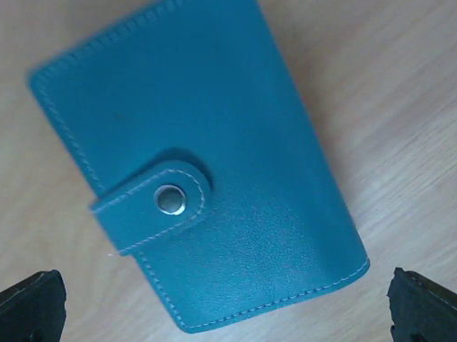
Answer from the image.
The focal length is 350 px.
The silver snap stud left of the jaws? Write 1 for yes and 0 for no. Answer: 1
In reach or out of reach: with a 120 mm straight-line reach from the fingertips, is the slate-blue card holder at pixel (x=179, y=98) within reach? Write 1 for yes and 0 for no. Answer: 1
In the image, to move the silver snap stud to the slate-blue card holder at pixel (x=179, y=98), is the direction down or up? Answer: up
